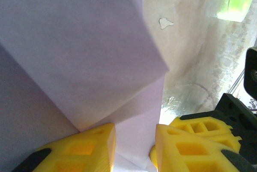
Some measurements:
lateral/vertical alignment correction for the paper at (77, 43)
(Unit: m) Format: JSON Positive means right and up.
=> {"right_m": -0.022, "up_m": 0.053}
